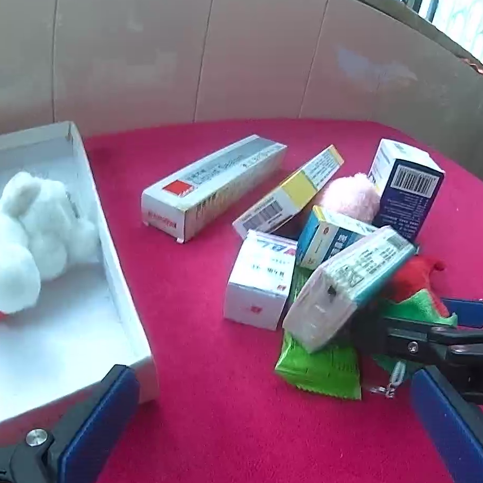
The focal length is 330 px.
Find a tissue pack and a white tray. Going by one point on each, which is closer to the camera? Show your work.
Tissue pack: pixel (348, 279), depth ≈ 14.3 cm
White tray: pixel (15, 399), depth ≈ 11.6 cm
Compare the depths: 11.6 < 14.3
Closer: white tray
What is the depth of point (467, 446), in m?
0.065
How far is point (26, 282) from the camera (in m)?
0.122
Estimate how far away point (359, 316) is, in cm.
15.7
